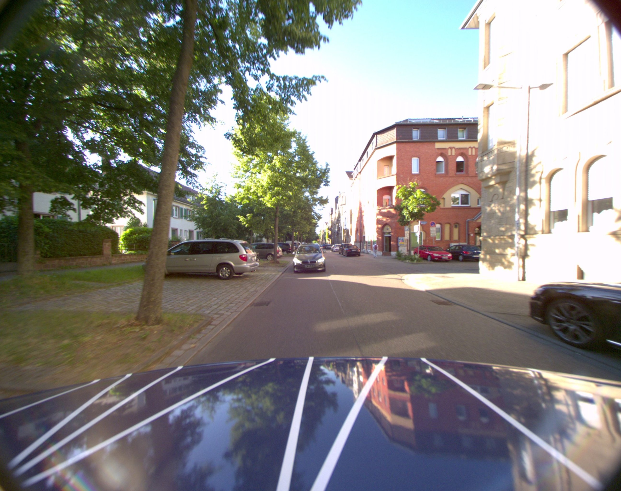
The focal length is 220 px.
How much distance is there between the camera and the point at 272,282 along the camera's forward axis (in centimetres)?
975

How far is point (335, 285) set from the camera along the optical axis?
29.6 ft

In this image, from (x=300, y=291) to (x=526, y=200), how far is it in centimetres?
886

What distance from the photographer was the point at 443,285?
8.71m

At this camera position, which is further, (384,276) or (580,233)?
(384,276)

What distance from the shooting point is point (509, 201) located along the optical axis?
28.2ft

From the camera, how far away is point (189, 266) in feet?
31.6

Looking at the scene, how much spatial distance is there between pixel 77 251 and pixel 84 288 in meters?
6.17

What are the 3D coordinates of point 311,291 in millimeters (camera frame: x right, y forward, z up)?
(-12, 7932, -1592)

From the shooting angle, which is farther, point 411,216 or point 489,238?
point 411,216

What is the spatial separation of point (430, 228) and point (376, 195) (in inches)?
288

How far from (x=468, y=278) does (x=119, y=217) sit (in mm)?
15300

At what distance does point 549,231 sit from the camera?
24.1 feet

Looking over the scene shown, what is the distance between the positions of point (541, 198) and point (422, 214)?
1355 centimetres

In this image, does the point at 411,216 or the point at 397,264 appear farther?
the point at 411,216

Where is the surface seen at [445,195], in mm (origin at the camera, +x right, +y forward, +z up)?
(15280, 24820, 5934)

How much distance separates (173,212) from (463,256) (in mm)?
30357

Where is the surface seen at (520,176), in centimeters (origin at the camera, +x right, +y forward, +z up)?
(757, 789, 260)

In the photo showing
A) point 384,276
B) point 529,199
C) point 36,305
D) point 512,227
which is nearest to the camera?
point 36,305

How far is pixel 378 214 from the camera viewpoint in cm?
2649

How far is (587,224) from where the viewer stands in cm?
633

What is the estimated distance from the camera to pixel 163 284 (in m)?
8.83

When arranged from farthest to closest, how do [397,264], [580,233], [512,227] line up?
1. [397,264]
2. [512,227]
3. [580,233]
